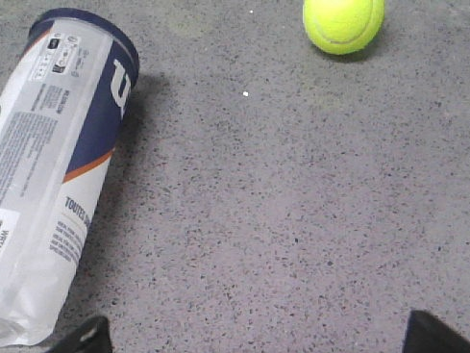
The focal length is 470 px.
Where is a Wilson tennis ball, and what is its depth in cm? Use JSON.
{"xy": [341, 26], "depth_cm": 37.7}
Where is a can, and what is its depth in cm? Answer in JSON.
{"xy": [29, 185], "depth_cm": 25.6}
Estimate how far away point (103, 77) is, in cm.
31.6
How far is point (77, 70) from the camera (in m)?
0.304
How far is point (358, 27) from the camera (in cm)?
37.9
